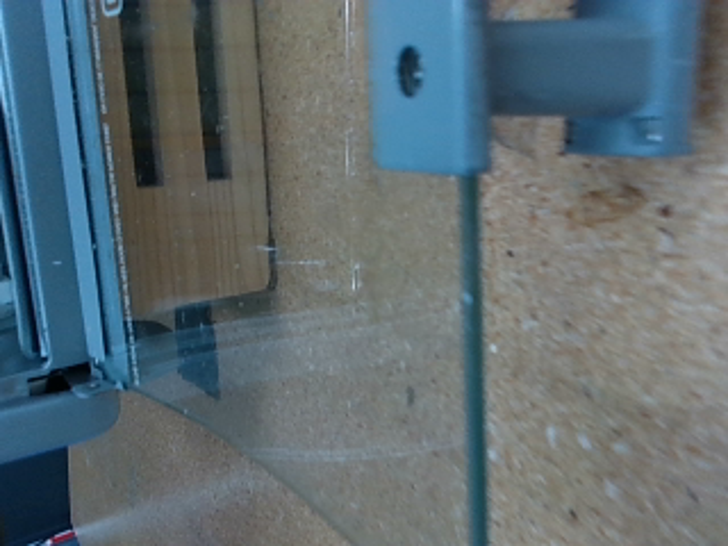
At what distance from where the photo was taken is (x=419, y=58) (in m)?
0.095

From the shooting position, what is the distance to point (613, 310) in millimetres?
150

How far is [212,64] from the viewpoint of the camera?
0.798ft

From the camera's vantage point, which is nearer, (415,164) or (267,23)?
(415,164)

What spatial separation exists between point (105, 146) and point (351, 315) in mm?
93

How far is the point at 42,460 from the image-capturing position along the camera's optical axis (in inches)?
30.37

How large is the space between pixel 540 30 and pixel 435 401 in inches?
5.12

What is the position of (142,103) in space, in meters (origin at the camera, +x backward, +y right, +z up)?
(-0.230, -0.077, 0.055)

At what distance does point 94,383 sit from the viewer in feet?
0.765

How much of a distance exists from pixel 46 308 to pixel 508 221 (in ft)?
0.502

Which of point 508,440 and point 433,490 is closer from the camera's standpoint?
point 508,440

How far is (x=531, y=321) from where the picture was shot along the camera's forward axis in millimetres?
170

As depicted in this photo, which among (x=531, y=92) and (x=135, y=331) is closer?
(x=531, y=92)

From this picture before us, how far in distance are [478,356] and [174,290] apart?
0.174 meters

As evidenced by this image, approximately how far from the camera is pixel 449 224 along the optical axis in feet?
0.613

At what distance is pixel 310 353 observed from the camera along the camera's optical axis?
10.32 inches

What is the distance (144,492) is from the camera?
19.97 inches

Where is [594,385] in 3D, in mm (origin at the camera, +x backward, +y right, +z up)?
(-157, 49, -26)

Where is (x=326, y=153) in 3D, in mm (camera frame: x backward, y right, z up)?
(-231, -16, 39)

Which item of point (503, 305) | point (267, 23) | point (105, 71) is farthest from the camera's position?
point (267, 23)

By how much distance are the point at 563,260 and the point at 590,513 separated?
60mm

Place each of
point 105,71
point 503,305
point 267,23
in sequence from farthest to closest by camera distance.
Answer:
point 267,23 > point 105,71 > point 503,305

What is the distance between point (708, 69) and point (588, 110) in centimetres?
3.7
